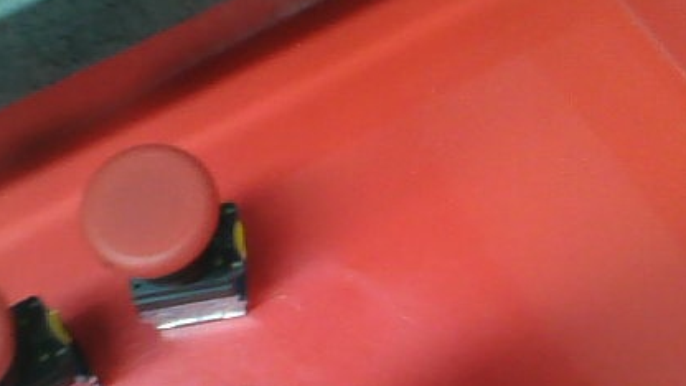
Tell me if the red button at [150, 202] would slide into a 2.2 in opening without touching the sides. Yes.
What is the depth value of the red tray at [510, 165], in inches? 11.5
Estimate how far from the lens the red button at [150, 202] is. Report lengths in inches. 8.7
